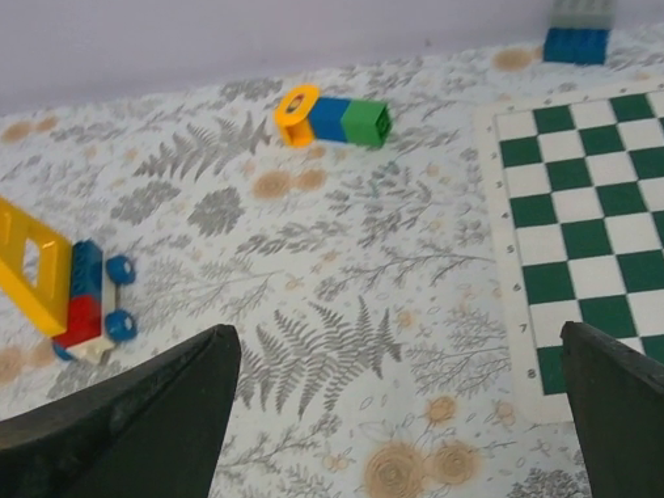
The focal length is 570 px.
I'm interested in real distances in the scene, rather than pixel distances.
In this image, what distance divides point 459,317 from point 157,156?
1.301 feet

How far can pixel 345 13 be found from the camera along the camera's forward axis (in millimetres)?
633

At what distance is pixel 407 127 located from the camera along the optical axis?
1.903ft

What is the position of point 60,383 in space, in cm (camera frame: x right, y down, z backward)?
(-22.6, 11.4, -50.2)

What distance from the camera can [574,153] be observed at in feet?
1.644

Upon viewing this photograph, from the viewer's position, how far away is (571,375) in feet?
0.441

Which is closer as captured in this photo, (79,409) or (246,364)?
(79,409)

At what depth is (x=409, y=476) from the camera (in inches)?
14.71

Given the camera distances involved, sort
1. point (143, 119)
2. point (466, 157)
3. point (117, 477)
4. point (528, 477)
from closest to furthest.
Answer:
point (117, 477) < point (528, 477) < point (466, 157) < point (143, 119)

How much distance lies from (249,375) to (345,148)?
25.3cm

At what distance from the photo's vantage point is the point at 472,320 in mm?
429

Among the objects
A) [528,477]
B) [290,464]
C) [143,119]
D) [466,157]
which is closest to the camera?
[528,477]

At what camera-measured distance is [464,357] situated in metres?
0.413

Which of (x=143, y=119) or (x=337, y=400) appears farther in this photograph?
(x=143, y=119)

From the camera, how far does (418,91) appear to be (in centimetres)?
61.3

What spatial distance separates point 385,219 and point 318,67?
0.261 meters

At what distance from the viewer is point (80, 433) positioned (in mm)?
84

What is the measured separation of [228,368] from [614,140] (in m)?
0.471

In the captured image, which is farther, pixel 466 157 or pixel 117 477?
pixel 466 157

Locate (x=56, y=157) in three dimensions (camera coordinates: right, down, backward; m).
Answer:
(-0.318, -0.105, -0.705)

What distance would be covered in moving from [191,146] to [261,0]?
0.573ft

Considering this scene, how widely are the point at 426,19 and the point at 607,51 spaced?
0.198m

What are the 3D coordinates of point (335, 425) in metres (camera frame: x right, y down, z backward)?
(0.004, 0.128, -0.410)
